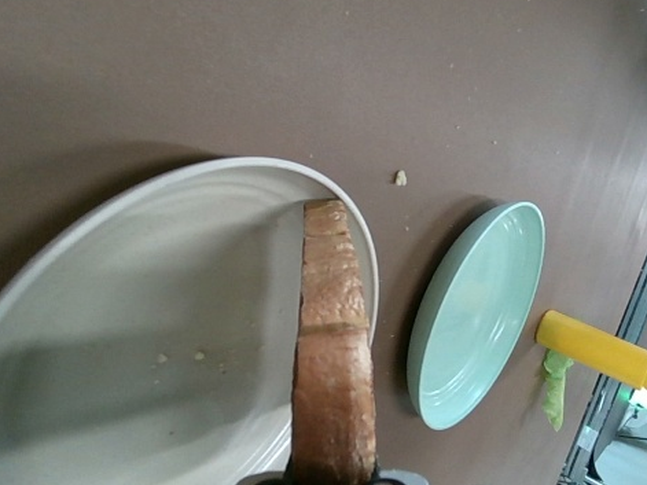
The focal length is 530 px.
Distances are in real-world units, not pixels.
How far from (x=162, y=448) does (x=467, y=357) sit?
1.026 feet

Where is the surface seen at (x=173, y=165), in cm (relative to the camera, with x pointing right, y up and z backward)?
(-5.4, 2.8, -20.0)

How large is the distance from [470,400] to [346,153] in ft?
0.992

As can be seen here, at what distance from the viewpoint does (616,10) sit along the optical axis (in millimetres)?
501

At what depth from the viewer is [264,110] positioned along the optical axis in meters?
0.223

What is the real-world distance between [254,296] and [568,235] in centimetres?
50.6

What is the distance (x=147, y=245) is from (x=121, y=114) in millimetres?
45

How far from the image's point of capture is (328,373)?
0.122 meters

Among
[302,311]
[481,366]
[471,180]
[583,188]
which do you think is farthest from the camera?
[583,188]

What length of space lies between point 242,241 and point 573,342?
1.876ft

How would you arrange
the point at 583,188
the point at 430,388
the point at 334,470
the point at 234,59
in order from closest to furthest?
1. the point at 334,470
2. the point at 234,59
3. the point at 430,388
4. the point at 583,188

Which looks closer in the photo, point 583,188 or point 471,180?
point 471,180

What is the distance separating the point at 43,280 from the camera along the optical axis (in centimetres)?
16.7

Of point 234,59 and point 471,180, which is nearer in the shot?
point 234,59

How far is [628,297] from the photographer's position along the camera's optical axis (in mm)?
1192

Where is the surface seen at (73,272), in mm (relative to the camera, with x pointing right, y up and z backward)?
(-79, -10, -175)

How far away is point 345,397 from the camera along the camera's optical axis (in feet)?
0.389

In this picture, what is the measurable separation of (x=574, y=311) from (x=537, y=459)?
35.9 centimetres

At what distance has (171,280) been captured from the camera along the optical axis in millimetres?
209

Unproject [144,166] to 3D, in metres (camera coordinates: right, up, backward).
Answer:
(-0.062, 0.026, -0.193)

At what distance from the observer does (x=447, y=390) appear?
1.491 ft

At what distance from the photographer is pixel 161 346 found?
216 mm

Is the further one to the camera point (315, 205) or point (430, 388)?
point (430, 388)
